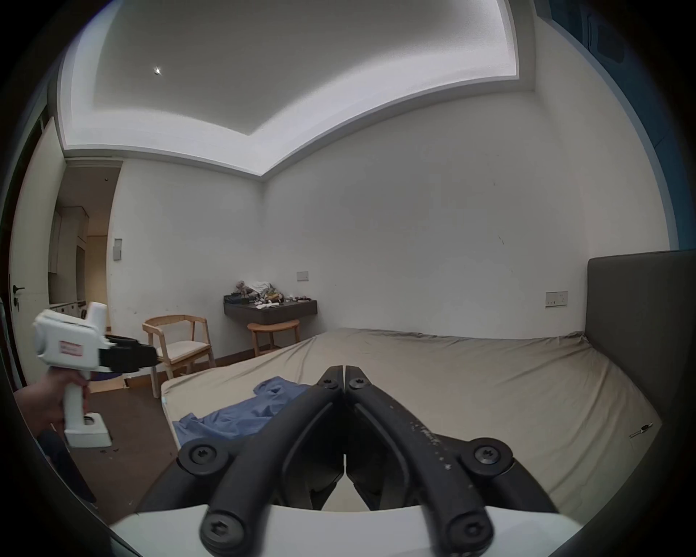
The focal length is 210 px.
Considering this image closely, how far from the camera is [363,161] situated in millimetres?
1637

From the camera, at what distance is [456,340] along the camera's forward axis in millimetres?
1207

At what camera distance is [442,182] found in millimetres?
1275

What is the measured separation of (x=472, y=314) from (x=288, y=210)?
2.117 m

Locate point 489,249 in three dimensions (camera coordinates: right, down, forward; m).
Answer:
(0.917, -0.194, 1.130)

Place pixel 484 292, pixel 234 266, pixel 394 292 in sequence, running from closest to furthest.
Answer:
pixel 484 292
pixel 394 292
pixel 234 266

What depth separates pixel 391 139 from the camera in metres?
1.469

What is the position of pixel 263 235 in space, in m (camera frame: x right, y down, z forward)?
(-1.125, -0.584, 2.554)

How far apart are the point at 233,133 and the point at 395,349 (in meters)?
2.721

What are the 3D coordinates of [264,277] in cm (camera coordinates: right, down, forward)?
(-110.4, -2.0, 256.9)

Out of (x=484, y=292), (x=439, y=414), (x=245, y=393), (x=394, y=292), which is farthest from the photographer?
(x=394, y=292)

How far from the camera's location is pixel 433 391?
0.696 meters

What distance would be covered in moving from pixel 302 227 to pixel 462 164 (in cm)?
160.9

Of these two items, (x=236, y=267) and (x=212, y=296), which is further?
(x=236, y=267)

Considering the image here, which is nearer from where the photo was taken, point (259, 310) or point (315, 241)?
point (259, 310)

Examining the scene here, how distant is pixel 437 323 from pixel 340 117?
2057 millimetres

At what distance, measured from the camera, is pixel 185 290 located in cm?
174.3

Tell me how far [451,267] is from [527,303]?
1.931 feet

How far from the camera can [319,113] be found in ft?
5.443

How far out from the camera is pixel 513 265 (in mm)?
1040

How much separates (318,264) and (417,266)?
0.960 m

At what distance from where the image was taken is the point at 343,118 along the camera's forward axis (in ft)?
5.282

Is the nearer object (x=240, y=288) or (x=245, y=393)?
(x=245, y=393)
